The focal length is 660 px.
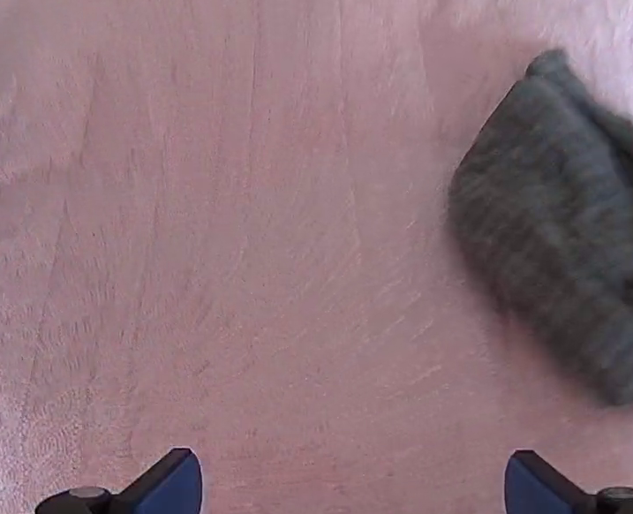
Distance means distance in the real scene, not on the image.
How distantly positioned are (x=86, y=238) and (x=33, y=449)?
0.476 feet

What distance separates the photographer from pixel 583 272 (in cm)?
35.0

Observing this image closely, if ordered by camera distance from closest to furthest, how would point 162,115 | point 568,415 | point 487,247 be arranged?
point 568,415, point 487,247, point 162,115

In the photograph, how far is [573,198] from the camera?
1.275 ft

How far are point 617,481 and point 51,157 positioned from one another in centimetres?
43.4

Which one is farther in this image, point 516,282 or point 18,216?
point 18,216

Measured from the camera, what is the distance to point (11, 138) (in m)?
0.47

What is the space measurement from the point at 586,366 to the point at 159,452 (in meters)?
0.24

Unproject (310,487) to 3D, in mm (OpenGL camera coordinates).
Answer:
(-4, -119, -329)

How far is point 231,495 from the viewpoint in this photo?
32.8 centimetres

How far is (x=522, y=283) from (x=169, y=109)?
11.10 inches

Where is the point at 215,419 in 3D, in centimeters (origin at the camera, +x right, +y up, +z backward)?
(-5.5, -8.8, -35.1)

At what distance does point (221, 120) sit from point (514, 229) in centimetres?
22.1

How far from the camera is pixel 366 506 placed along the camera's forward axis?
1.059 feet

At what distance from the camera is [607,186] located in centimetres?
38.6

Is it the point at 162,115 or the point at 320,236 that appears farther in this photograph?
the point at 162,115

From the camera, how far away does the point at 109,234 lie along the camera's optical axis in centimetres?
42.3

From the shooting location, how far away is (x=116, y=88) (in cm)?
49.1

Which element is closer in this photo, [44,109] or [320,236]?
[320,236]

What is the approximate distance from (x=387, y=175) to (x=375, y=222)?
4.0 cm

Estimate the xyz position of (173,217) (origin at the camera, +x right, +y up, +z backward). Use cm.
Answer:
(-9.4, 2.6, -42.7)

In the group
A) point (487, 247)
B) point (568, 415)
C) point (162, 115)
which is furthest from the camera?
point (162, 115)

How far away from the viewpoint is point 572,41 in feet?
1.66
